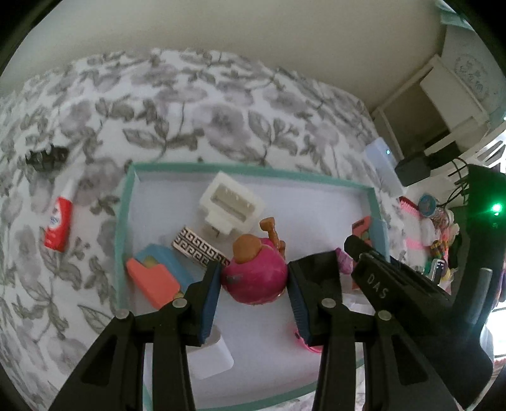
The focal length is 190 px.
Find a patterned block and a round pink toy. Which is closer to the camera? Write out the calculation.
Patterned block: pixel (199, 250), depth ≈ 15.3 cm
Round pink toy: pixel (255, 275), depth ≈ 10.2 cm
Depths: 10.2 < 15.3
Closer: round pink toy
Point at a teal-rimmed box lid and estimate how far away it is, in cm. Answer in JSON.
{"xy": [125, 221], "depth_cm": 13.7}
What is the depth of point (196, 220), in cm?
17.4
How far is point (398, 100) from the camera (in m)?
0.347
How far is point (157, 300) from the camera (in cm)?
12.6
